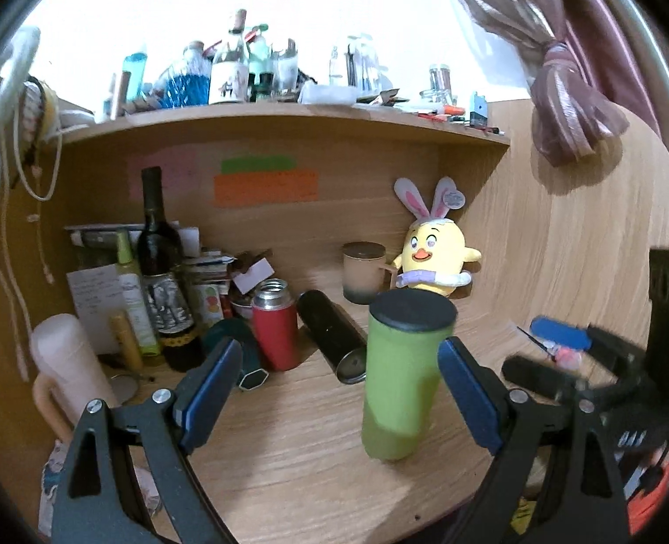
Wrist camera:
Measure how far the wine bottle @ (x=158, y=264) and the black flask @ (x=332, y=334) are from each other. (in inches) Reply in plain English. My estimate is 10 inches.
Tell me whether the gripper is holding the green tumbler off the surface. No, the green tumbler is standing on the surface between the open gripper fingers.
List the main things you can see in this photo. There is a green tumbler, a black flask, a red flask, a brown mug, a yellow plush toy with bunny ears, several bottles, some papers and a shelf of assorted items.
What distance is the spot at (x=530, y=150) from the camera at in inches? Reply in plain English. The depth is 14 inches.
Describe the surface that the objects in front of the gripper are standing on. They are on a light wood-grain desk surface with a wooden back panel and a shelf above.
